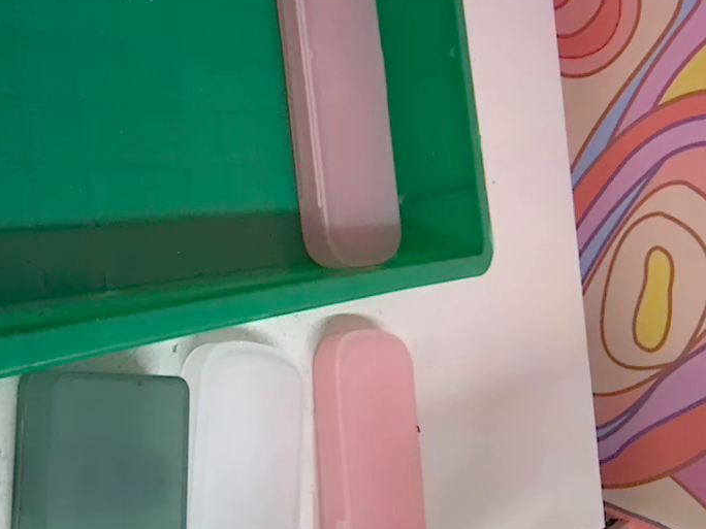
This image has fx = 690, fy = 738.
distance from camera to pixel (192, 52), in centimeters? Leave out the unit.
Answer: 34
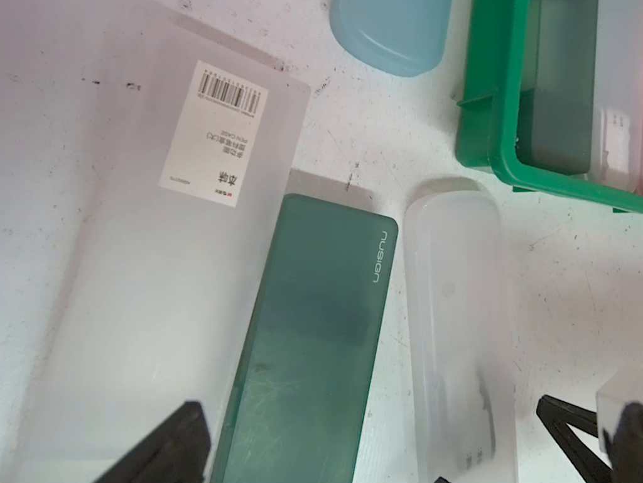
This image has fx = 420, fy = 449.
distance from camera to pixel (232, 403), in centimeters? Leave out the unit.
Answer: 23
